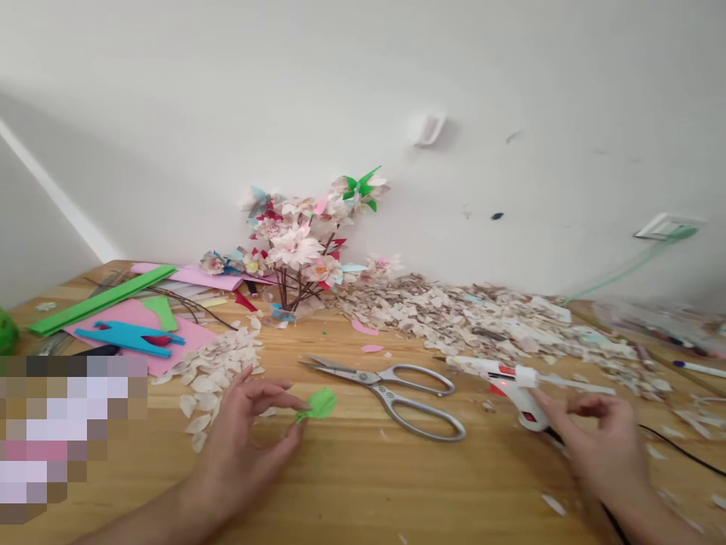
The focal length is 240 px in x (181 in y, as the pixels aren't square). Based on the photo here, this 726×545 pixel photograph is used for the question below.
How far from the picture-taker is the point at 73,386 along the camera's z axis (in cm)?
24.2

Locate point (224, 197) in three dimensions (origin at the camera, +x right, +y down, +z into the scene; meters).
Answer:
(-0.332, -0.242, 0.518)

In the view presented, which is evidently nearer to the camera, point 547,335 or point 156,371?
point 156,371

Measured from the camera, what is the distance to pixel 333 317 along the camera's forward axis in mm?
478

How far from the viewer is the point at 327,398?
0.246 m

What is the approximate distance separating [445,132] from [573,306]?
0.699 m

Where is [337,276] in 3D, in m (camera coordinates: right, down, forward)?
(-0.046, 0.009, 0.419)

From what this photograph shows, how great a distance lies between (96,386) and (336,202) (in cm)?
51.4

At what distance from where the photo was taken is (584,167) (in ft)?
1.962

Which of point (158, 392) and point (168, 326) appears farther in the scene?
point (168, 326)

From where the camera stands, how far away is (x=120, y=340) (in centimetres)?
27.4

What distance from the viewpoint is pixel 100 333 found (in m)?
0.274

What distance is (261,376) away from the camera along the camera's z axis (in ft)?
1.027

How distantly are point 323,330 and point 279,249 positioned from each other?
0.694 feet

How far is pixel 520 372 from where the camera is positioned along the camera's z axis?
1.164ft

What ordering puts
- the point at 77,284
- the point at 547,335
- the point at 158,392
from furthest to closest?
the point at 547,335, the point at 77,284, the point at 158,392

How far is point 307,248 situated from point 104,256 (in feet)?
1.776

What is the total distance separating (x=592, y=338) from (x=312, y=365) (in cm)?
60.8

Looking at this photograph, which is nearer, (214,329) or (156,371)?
(156,371)

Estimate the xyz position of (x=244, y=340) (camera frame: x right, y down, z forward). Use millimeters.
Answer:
(-192, 148, 357)

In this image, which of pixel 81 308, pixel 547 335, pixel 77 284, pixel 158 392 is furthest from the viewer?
pixel 547 335

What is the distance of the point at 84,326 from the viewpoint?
279 mm

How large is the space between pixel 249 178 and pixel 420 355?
604mm
